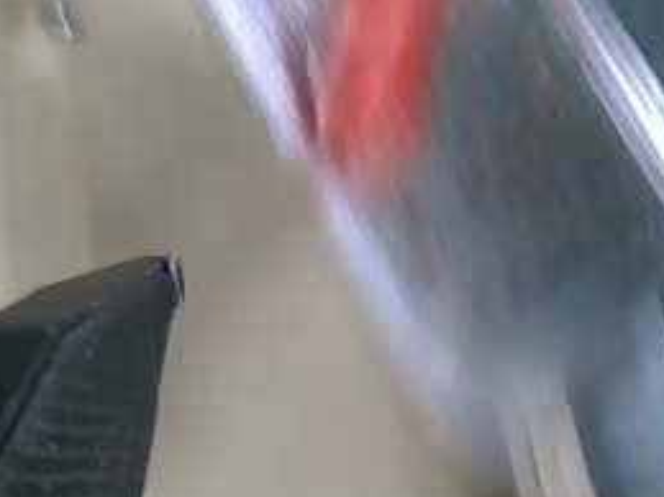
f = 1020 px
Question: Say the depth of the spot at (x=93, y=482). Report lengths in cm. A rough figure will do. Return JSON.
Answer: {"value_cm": 8}

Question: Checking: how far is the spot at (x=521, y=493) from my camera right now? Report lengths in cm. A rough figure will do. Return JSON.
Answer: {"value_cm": 28}

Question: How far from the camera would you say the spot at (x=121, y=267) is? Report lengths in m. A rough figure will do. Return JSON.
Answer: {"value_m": 0.10}

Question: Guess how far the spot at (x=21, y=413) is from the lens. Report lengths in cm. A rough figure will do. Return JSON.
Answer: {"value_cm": 7}

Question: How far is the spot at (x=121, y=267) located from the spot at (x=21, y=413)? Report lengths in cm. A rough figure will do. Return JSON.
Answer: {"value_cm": 3}

